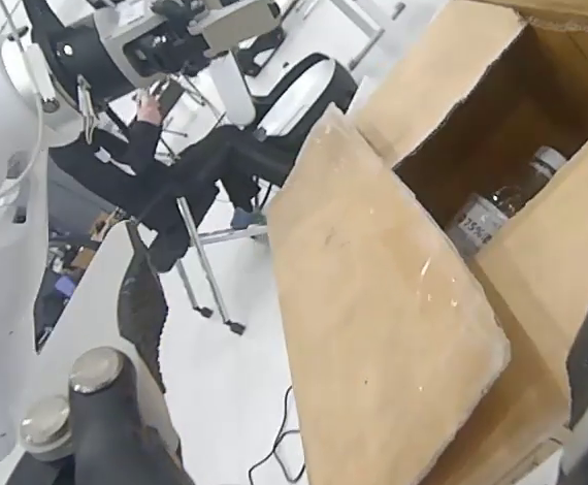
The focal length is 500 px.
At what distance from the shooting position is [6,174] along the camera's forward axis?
366 millimetres

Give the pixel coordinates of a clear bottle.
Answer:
(512, 195)

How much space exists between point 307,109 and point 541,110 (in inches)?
72.71

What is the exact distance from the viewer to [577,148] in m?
0.381

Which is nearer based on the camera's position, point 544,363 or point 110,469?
point 110,469

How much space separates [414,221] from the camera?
23.1 centimetres

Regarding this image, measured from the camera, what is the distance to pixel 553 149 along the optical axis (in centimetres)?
34.5

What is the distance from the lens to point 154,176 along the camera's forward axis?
6.329ft

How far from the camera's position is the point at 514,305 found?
0.183 meters

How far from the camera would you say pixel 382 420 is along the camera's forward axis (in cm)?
19.3

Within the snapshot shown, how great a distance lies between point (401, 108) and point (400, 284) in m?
0.161

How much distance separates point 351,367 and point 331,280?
62 millimetres

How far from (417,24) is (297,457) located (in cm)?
207.4

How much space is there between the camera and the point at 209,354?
2.512m

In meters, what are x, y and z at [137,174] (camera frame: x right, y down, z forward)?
(-0.572, -0.245, 1.914)

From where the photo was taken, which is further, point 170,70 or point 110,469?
point 170,70

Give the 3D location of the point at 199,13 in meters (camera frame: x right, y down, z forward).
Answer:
(-0.060, -0.139, 0.308)

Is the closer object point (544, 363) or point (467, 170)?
point (544, 363)
